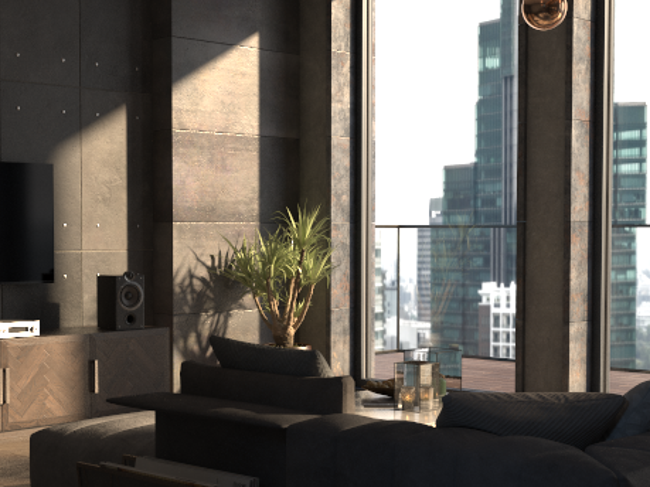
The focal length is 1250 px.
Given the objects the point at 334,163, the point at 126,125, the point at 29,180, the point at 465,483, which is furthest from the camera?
the point at 334,163

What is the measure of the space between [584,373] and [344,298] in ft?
6.40

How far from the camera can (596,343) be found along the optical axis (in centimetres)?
763

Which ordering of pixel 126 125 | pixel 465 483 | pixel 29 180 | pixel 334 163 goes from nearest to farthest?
1. pixel 465 483
2. pixel 29 180
3. pixel 126 125
4. pixel 334 163

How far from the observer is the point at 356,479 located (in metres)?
3.48

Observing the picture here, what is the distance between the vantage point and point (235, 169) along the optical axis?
27.9ft

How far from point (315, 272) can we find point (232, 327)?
29.2 inches

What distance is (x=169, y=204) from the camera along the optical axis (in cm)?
813

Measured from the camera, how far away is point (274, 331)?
829cm

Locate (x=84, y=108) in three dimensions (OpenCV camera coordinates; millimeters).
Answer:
(-1506, -843, 7820)

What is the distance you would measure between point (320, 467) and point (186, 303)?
4707 millimetres

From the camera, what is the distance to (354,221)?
8.93 m

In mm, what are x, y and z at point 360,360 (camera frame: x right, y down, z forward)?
(251, 836, 8902)

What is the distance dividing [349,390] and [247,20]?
16.8 feet

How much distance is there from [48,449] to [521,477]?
2432 millimetres

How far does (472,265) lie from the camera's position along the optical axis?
8.30 meters

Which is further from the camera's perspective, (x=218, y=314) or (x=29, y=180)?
(x=218, y=314)

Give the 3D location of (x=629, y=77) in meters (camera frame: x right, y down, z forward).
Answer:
(1.81, -0.98, 7.53)

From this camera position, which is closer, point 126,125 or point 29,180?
point 29,180

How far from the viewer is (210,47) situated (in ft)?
27.4

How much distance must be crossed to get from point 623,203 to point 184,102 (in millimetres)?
2856

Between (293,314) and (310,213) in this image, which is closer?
(293,314)

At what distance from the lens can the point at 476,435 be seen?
3398mm
